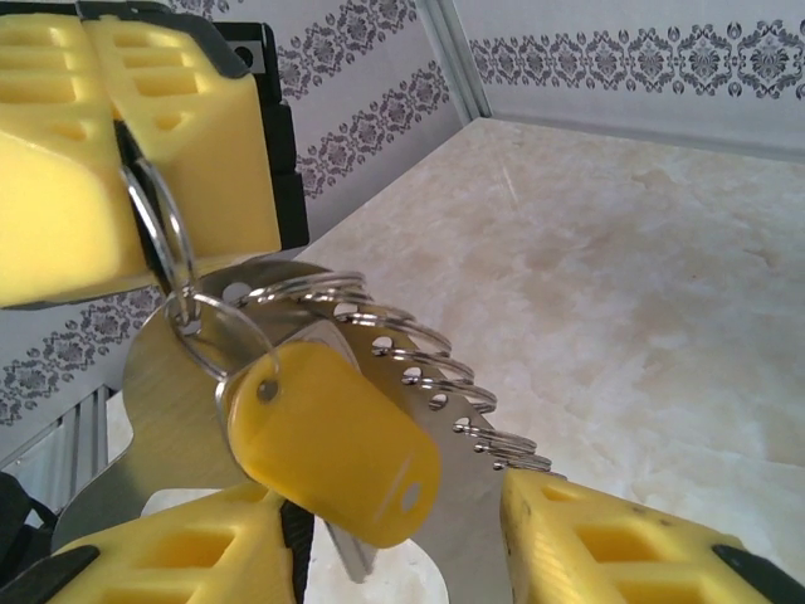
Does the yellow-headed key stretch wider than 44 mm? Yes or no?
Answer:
no
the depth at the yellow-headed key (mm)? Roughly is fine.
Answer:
80 mm
